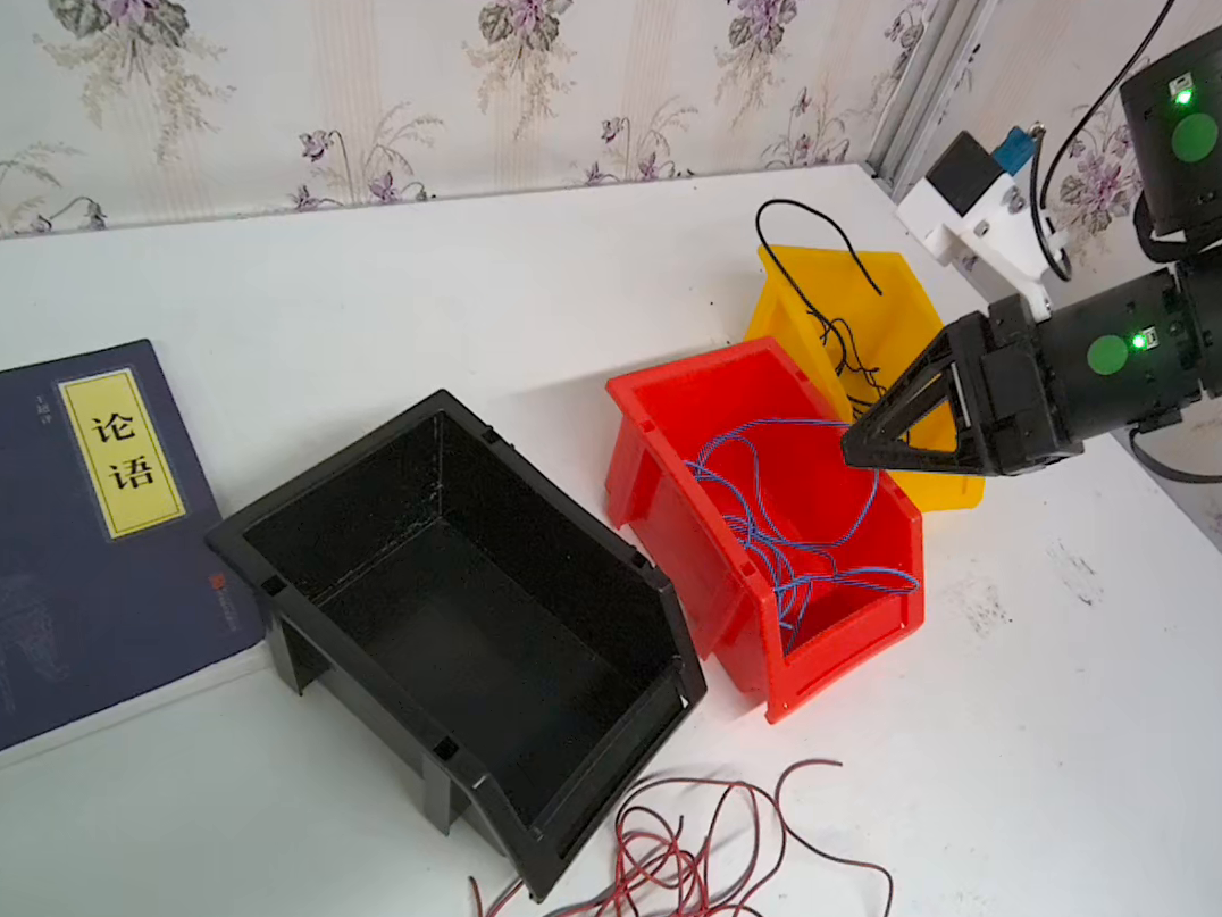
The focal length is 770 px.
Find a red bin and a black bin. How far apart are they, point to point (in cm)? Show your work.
Red bin: pixel (736, 386), depth: about 45.8 cm
Black bin: pixel (463, 603), depth: about 38.9 cm
Difference across the image: about 18.3 cm
Depth difference = 45.8 - 38.9 = 6.9 cm
Distance = sqrt(difference across the image^2 + depth difference^2) = sqrt(18.3^2 + 6.9^2) = 19.6 cm
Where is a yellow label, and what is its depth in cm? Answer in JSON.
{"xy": [139, 495], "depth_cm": 35.8}
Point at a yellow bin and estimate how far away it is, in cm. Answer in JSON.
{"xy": [895, 319], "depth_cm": 55.4}
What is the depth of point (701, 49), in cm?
63.5
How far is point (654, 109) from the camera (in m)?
0.649
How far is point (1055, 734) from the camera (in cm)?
47.2
